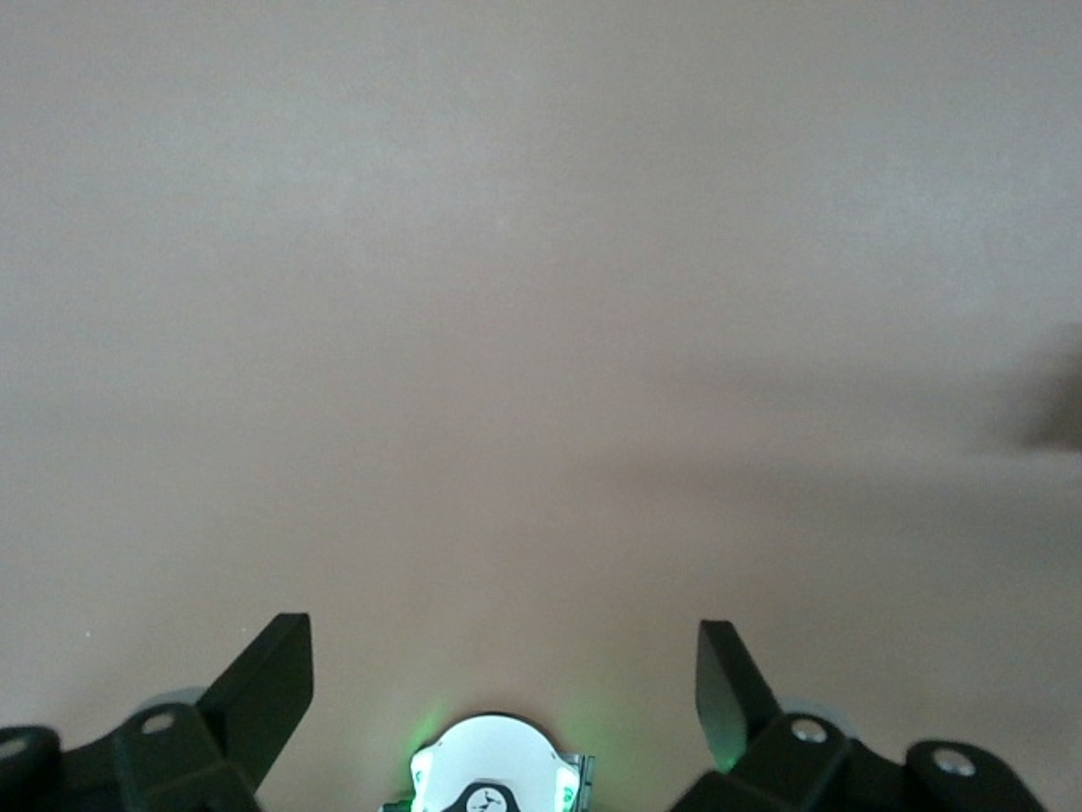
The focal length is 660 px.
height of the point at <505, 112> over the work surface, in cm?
Around 0.0 cm.
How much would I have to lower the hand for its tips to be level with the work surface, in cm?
Around 43.9 cm.
